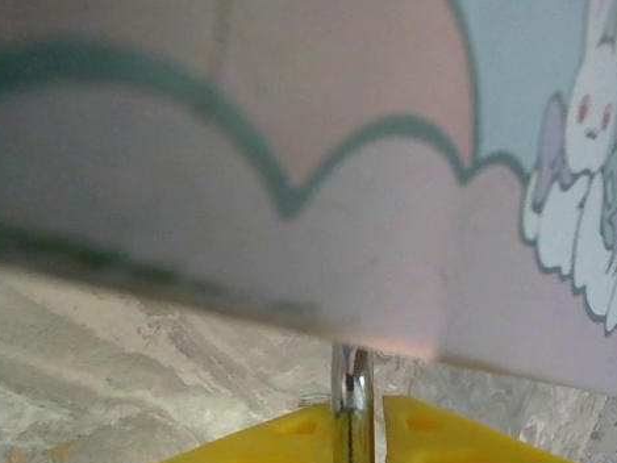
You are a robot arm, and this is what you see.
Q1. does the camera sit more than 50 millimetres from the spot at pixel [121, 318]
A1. yes

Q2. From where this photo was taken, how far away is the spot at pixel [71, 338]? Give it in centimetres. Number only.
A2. 9.7

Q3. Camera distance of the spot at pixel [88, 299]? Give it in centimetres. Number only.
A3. 9.7

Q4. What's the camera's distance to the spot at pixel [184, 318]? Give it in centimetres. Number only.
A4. 11.3

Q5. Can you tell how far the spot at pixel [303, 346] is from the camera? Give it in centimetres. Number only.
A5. 14.3

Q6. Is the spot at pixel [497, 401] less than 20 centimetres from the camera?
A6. no

